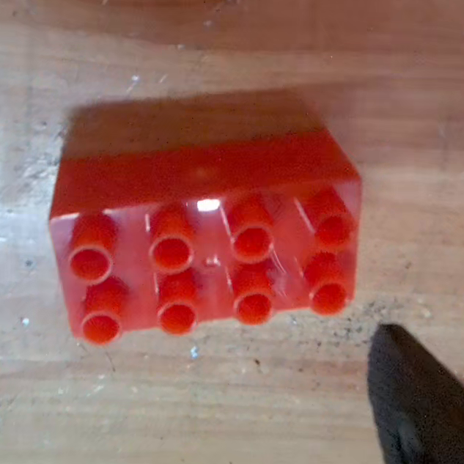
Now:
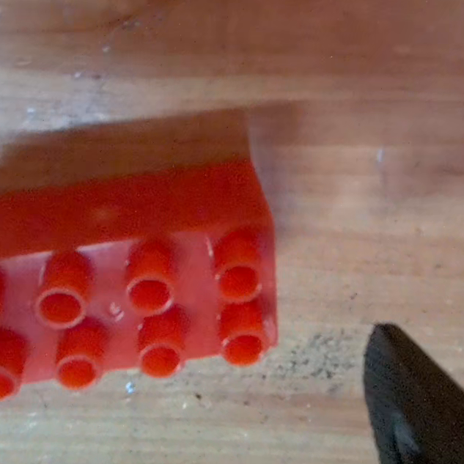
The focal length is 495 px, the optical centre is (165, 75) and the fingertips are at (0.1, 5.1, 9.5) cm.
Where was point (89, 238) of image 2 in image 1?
[193, 192]
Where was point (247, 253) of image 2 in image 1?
[341, 207]
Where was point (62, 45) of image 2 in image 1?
[169, 18]
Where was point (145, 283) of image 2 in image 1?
[250, 231]
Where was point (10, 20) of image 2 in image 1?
out of view
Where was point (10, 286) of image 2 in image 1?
[122, 235]
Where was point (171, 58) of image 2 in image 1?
[265, 33]
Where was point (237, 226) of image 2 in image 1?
[331, 182]
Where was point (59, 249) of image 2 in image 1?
[168, 201]
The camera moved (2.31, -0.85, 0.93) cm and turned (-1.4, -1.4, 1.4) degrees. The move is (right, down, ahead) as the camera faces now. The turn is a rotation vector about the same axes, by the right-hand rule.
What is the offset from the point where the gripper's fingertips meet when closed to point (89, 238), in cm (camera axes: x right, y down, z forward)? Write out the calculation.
Match in image 1: (193, 192)
Lens distortion: small
Without the rotation = (193, 192) rotated by (1.4, 1.4, -1.4) degrees = (208, 179)
Shift in x = 208 − 89 = 119 px
Pixels from centre = 208 − 165 = 43 px
Depth = (focal length × move right − pixels from centre × move ahead) / shift = (495 × 2.31 − 43 × 0.93) / 119 = (1143.45 − 39.99) / 119 = 1103.46 / 119 = 9.3 cm
Right of the camera ≈ -1.4 cm
Down from the camera ≈ 2.8 cm
From the fingertips = (right, down, depth) − fingertips = (-1.4, 2.8, 9.3) − (0.1, 5.1, 9.5) = (-1.5, -2.3, -0.2) cm
Between the fingers? no
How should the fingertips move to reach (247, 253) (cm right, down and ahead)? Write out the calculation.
Match in image 1: (341, 207)
Lens distortion: small
Without the rotation = (341, 207) rotated by (1.4, 1.4, -1.4) degrees = (357, 191)
Shift in x = 357 − 247 = 110 px
Pixels from centre = 357 − 165 = 192 px
Depth = (focal length × move right − pixels from centre × move ahead) / shift = (495 × 2.31 − 192 × 0.93) / 110 = (1143.45 − 178.56) / 110 = 964.89 / 110 = 8.8 cm
Right of the camera ≈ 1.4 cm
Down from the camera ≈ 2.9 cm
From the fingertips = (right, down, depth) − fingertips = (1.4, 2.9, 8.8) − (0.1, 5.1, 9.5) = (1.3, -2.2, -0.7) cm
Between the fingers? no
